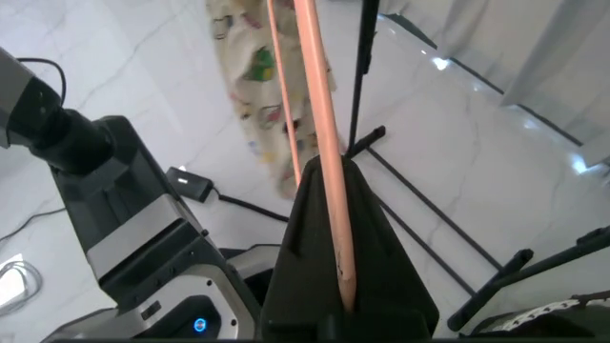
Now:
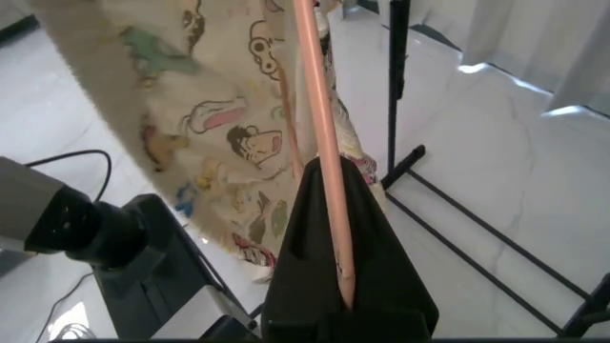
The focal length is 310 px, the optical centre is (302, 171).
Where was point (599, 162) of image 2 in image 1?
[530, 158]
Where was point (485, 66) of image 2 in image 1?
[450, 62]
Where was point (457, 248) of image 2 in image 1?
[400, 220]
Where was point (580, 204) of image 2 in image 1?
[509, 192]
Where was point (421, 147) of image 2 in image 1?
[382, 127]
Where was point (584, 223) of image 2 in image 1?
[509, 208]
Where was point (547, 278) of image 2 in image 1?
[472, 251]
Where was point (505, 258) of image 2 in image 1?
[440, 232]
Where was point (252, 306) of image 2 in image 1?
hidden
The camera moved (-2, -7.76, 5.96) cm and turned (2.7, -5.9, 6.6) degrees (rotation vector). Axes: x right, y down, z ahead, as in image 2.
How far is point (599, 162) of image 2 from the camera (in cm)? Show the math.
Match in image 1: (530, 158)
Lens distortion: small
Corrected for the turn = (530, 158) rotated by (-2.7, 5.9, -6.6) degrees = (580, 142)
Disparity in y = 142 - 162 = -20 px
Pixels from centre = 142 - 171 = -29 px
Depth = (focal length * move down - pixels from centre * move ahead) / disparity = (310 * (-7.76) - (-29) * 5.96) / (-20) = (-2405.6 - (-172.84)) / (-20) = -2232.76 / (-20) = 111.6 cm
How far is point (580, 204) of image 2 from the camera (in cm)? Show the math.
Match in image 1: (509, 192)
Lens distortion: too large to triangulate
Depth ~ 105.6 cm
